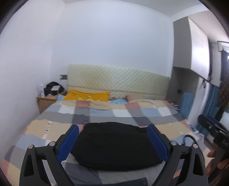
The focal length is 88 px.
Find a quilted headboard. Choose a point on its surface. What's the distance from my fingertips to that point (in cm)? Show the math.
Where the fingertips would meet: at (113, 123), depth ≈ 13.1 cm
Quilted headboard: at (119, 80), depth ≈ 132.8 cm
Forward = object depth - fingertip depth = 132.8 - 13.1 = 119.7 cm
Right of the fingertips ≈ 8.2 cm
Down from the fingertips ≈ -33.7 cm
Straight-line distance = sqrt(forward^2 + right^2 + down^2) = sqrt(119.7^2 + 8.2^2 + (-33.7)^2) = 124.6 cm
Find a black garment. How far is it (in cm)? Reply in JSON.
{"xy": [114, 146], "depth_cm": 39.0}
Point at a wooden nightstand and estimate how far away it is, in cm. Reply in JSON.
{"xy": [47, 101], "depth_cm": 103.5}
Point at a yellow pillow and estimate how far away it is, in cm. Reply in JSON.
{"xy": [87, 96], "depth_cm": 118.1}
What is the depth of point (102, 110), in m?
0.99
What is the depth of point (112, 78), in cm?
131.1
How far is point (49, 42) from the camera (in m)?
0.98
